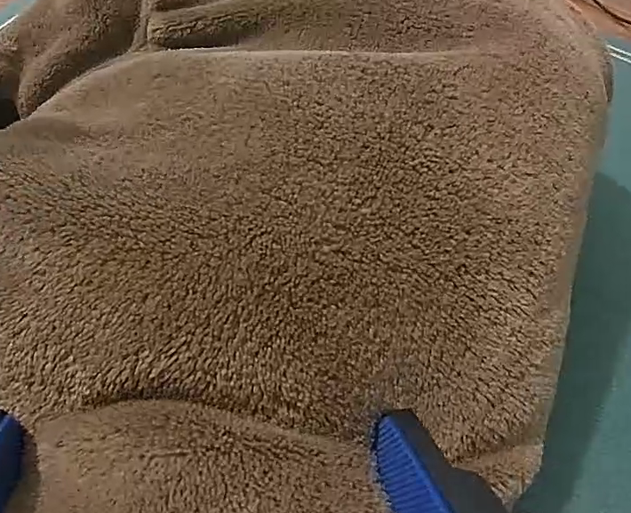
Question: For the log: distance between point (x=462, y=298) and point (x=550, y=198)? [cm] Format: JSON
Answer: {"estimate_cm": 4}

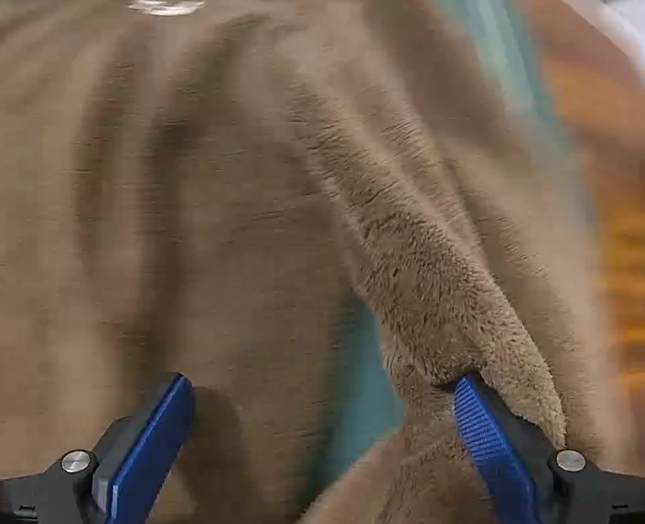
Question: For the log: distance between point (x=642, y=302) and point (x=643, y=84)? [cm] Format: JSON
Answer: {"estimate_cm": 25}

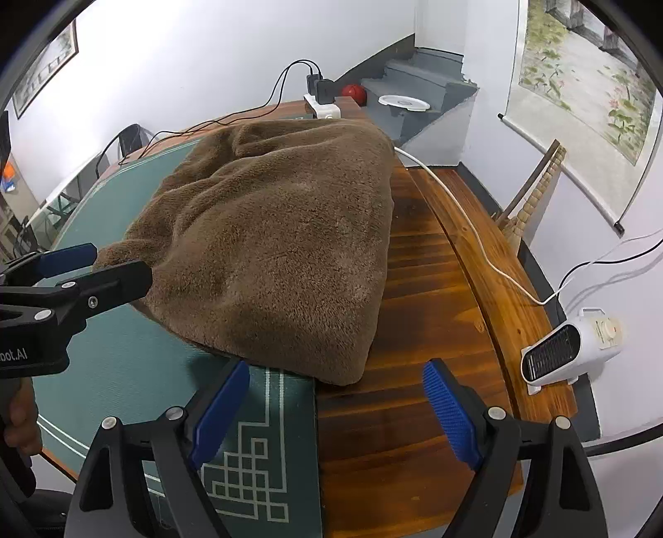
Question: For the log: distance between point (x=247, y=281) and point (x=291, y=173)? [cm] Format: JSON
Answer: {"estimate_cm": 9}

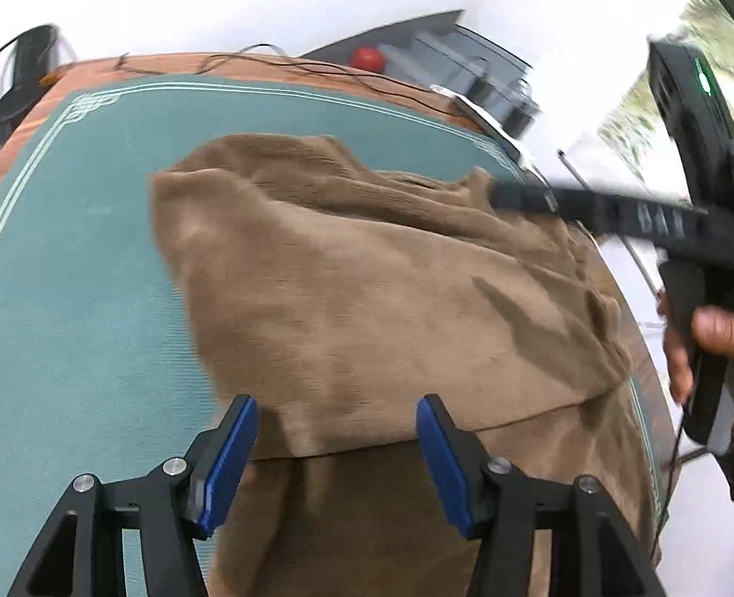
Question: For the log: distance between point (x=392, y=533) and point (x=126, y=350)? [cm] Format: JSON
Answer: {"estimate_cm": 17}

